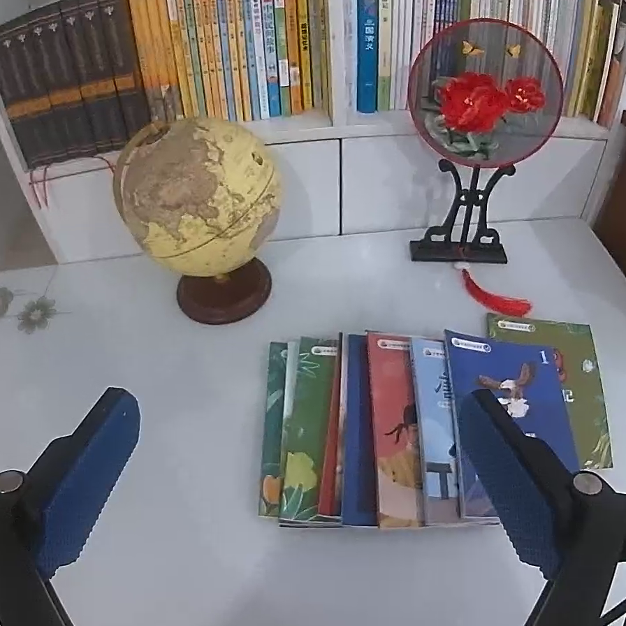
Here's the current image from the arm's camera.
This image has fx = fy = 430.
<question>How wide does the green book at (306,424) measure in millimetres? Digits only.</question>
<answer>46</answer>
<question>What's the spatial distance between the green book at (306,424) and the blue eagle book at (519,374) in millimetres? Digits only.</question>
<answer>265</answer>
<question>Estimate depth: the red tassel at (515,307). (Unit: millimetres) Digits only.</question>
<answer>557</answer>
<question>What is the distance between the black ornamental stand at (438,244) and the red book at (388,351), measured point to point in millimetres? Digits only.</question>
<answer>242</answer>
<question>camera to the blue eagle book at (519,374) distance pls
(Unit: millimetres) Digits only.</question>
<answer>464</answer>
